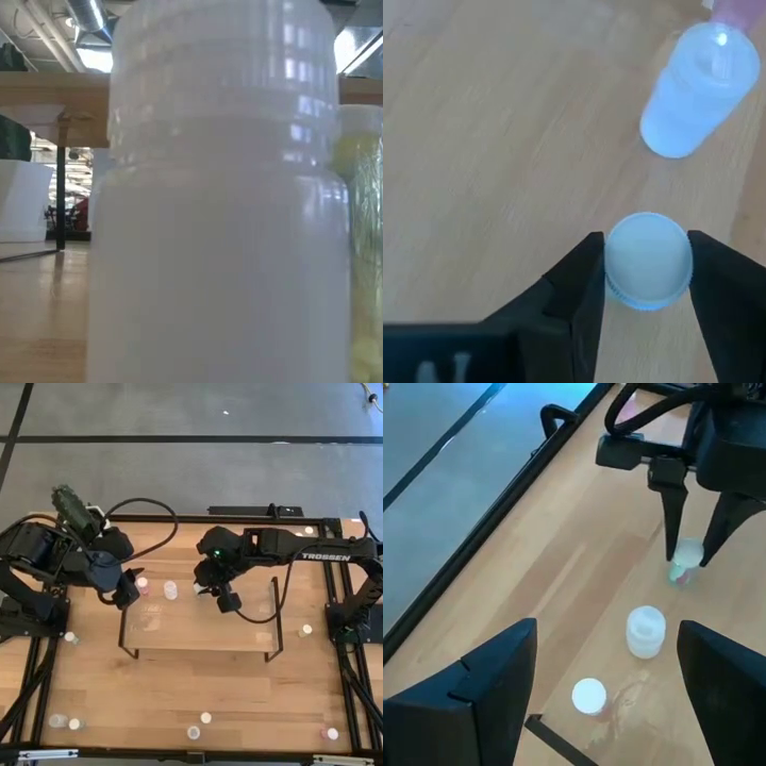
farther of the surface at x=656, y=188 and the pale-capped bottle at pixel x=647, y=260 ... surface at x=656, y=188
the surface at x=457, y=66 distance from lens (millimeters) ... 182
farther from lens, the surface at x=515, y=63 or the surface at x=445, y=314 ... surface at x=515, y=63
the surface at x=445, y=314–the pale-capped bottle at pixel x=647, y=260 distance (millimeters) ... 97
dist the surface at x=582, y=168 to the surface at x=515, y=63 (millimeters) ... 67
